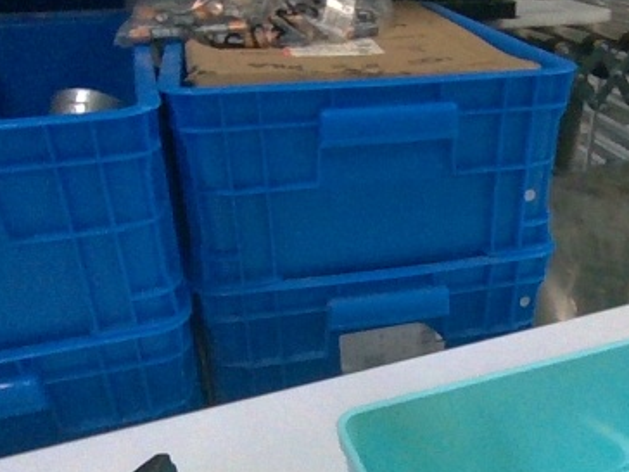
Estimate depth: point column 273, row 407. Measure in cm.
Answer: approximately 51.1 cm
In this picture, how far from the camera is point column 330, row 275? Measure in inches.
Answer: approximately 23.3 in
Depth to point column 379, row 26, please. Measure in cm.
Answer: approximately 77.5 cm
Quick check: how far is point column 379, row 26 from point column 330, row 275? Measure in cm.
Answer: approximately 32.1 cm
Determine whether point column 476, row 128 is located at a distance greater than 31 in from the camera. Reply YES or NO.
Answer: NO
